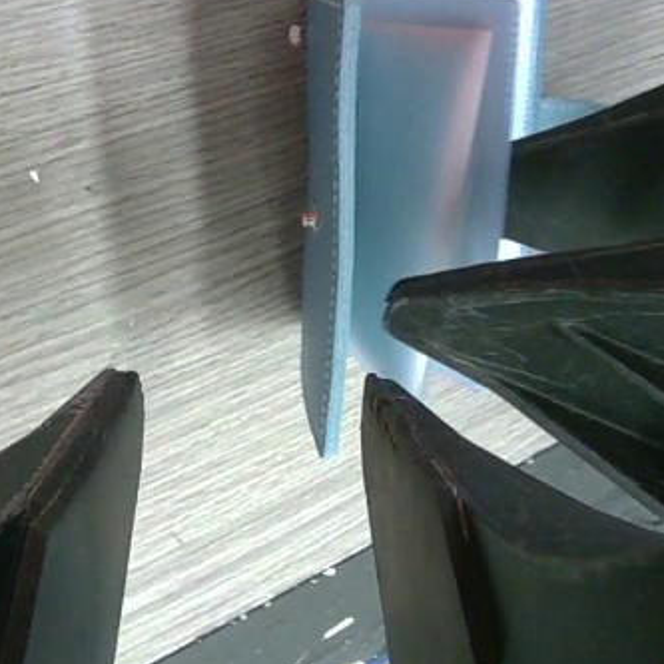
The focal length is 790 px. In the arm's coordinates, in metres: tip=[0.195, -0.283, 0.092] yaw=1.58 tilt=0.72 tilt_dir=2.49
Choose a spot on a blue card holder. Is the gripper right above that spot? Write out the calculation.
Blue card holder: pixel (421, 60)
Going straight down, the gripper lands at: (116, 280)
Offset right in the picture ≈ 0.060 m
Offset up in the picture ≈ 0.058 m
Picture right, in the arm's axes = (cos(yaw), sin(yaw)) = (cos(1.58), sin(1.58)) = (-0.009, 1.000)
Picture up, in the arm's axes = (-sin(yaw), cos(yaw)) = (-1.000, -0.009)
Move = offset right · picture right + offset up · picture up = 0.060 · (-0.009, 1.000) + 0.058 · (-1.000, -0.009) = (-0.059, 0.059) m
Goal = tip + move = (0.195, -0.283) + (-0.059, 0.059) = (0.136, -0.224) m
Length of the move = √((-0.059)² + 0.059²) = 0.083 m
Lined up (within 0.02 m)? 0.083 ≥ 0.02, so no
